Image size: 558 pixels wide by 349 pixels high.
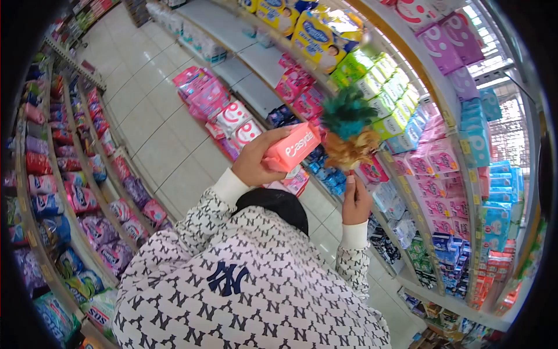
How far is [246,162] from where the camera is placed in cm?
33.3

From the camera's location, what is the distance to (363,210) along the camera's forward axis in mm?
338

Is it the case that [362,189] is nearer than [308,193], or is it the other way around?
[362,189]

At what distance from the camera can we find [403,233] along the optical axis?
91.0cm

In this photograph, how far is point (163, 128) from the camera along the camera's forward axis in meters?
1.12

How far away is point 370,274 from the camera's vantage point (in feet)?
4.87

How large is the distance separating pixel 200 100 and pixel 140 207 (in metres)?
0.74

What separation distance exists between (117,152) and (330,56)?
140.6 centimetres

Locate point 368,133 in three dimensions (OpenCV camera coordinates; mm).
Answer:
(172, -83, 307)

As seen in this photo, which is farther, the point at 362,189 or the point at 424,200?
the point at 424,200

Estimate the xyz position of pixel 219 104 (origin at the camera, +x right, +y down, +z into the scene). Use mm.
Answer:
(-339, -413, 918)

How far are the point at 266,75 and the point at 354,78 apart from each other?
1.971 feet

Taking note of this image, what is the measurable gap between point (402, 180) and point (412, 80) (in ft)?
1.52

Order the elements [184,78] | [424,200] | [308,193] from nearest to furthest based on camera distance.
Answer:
[424,200]
[184,78]
[308,193]

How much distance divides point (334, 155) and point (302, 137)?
0.07 m

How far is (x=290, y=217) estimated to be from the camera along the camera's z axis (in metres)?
0.49

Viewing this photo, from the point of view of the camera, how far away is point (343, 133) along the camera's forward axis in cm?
30.3

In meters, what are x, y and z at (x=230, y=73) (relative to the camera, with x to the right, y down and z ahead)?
(-0.375, -0.805, 1.195)

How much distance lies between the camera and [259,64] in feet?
2.89

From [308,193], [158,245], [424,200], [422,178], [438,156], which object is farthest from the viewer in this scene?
[308,193]

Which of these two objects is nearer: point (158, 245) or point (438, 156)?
point (158, 245)

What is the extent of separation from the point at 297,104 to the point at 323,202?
0.81 metres

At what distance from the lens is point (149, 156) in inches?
44.08
